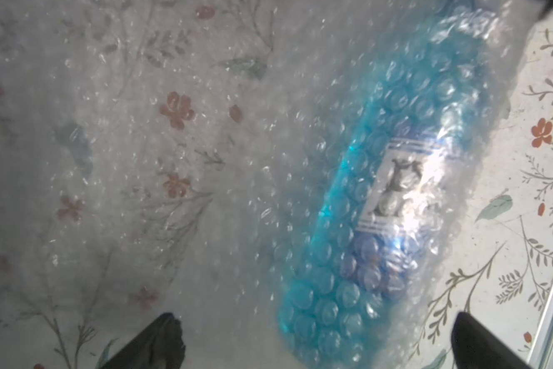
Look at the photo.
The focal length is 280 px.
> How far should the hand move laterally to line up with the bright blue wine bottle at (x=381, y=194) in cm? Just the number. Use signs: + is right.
2.8
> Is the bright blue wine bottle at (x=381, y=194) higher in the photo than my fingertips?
yes
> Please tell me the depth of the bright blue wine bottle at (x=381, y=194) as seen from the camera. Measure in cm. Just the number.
11.7
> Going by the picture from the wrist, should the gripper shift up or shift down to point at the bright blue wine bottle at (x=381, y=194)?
up
